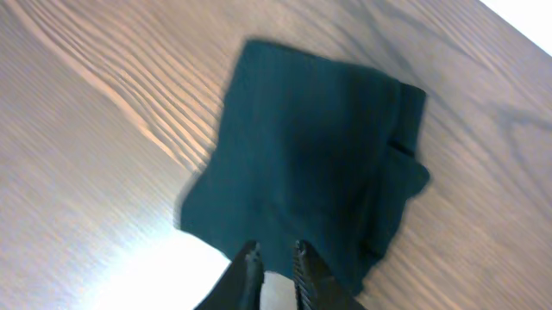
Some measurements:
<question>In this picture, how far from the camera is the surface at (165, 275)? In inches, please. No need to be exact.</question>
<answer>Its depth is about 10 inches.</answer>
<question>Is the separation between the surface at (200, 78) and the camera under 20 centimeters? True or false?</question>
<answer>False.</answer>
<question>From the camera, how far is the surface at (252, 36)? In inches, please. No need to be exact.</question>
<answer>Roughly 11 inches from the viewpoint.</answer>
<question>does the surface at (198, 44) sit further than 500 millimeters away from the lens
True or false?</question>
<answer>False.</answer>
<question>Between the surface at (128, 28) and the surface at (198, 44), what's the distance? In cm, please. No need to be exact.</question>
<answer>7 centimeters</answer>
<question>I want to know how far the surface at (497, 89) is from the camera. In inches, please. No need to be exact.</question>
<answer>Approximately 12 inches.</answer>
